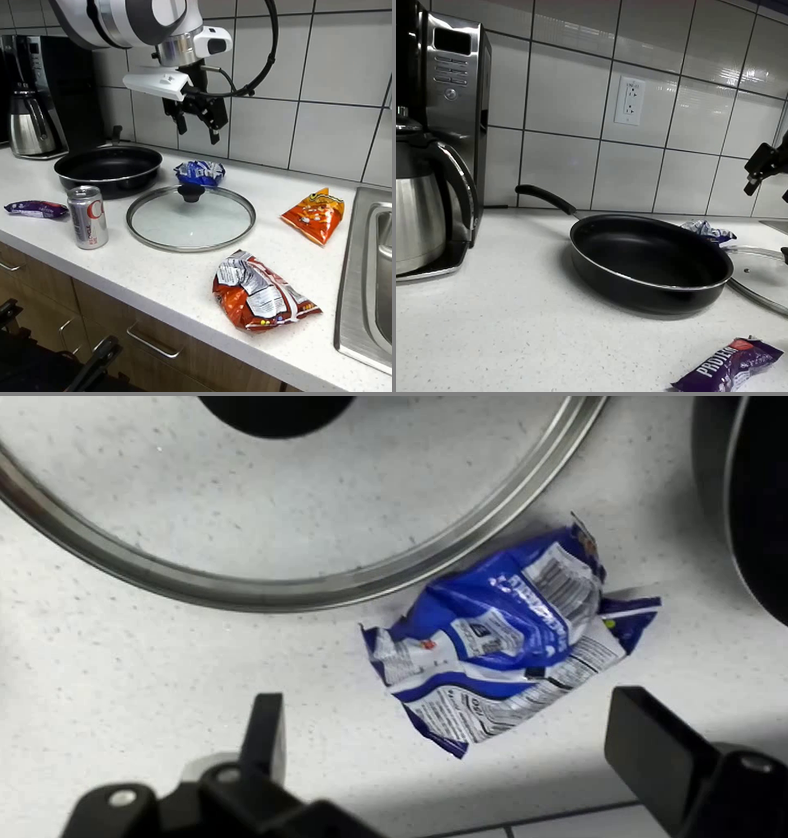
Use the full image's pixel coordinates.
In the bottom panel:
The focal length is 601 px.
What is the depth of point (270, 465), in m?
0.27
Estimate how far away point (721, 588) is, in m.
0.34
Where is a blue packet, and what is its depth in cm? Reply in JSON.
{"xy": [501, 645], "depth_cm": 28.8}
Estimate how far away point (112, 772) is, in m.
0.40
